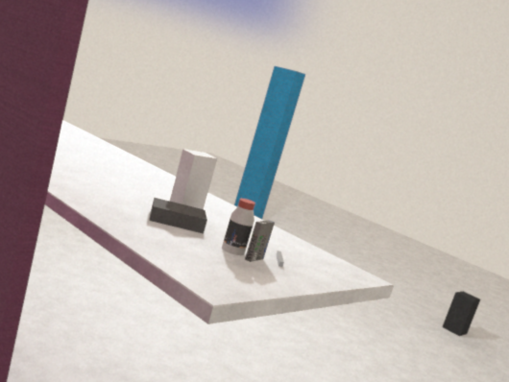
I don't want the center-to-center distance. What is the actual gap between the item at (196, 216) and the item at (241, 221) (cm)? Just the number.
6.3
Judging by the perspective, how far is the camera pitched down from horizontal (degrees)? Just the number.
10
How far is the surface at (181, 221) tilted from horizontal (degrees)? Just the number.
90
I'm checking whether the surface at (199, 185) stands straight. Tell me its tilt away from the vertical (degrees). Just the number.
0
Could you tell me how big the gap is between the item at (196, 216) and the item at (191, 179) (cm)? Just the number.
2.8
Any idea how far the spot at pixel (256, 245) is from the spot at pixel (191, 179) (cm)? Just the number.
26.1
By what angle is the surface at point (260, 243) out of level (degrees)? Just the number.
89
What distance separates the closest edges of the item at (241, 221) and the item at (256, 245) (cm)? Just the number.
1.5
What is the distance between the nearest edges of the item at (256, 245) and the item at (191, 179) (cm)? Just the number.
23.0
